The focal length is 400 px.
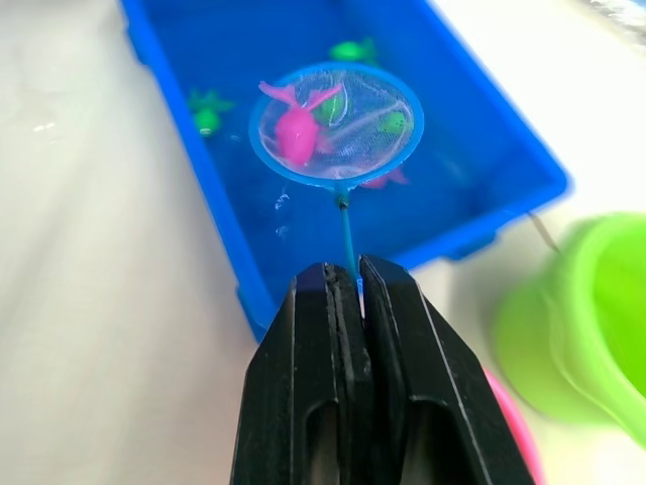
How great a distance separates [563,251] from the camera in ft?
0.600

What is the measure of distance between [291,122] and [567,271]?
0.140 metres

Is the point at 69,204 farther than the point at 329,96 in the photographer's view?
Yes

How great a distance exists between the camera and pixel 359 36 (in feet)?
1.039

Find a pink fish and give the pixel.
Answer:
(295,129)

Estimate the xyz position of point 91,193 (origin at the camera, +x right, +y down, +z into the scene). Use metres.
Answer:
(-0.154, -0.031, 0.261)

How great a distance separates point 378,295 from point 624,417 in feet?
0.478

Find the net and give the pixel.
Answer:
(335, 127)

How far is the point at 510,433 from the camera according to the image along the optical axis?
0.054 meters

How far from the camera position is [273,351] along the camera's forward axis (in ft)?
0.204

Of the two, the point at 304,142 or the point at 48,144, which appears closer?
the point at 304,142

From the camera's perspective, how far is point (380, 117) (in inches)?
6.79

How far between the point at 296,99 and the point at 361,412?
15.5 cm

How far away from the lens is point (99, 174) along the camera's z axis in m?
0.267

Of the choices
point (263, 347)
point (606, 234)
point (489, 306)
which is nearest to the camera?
point (263, 347)

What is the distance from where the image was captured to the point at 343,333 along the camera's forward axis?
0.210 feet

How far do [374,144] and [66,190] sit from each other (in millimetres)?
214

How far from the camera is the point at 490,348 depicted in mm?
245

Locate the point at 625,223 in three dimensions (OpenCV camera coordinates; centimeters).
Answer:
(14.2, -0.7, 18.4)
